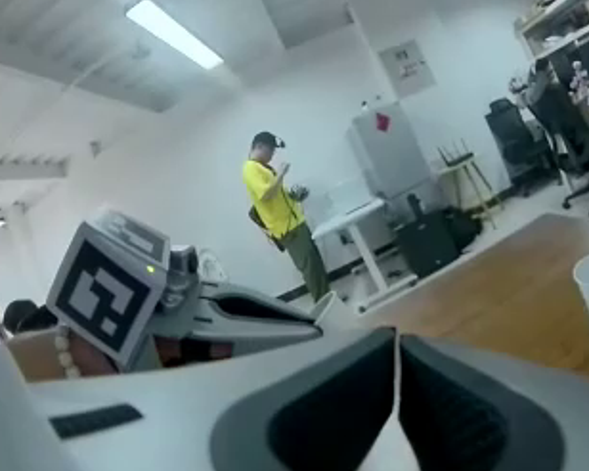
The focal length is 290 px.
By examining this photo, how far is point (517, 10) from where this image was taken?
7.455 feet

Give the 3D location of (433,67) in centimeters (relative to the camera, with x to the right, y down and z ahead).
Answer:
(144.0, -184.9, 257.6)

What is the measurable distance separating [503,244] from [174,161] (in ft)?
12.060

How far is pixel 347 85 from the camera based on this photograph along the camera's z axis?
9.672 ft

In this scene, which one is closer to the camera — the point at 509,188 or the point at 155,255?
the point at 155,255

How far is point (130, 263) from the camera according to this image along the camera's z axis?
0.597 feet

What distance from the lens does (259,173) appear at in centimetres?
240.8

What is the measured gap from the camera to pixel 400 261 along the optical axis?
2.822 m

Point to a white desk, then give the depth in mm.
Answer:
(347, 219), 2184 mm

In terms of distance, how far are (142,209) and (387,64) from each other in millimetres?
3440

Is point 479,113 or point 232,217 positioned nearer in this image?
point 479,113

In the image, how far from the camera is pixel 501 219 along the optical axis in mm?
2329

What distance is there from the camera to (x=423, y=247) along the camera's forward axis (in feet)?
7.241

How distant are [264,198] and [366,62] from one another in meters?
1.980

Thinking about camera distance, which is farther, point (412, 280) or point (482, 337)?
point (412, 280)

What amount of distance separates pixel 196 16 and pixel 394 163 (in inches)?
88.88

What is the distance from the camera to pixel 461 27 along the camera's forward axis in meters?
2.462

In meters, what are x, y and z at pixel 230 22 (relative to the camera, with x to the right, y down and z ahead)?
(-0.745, -1.962, 2.414)
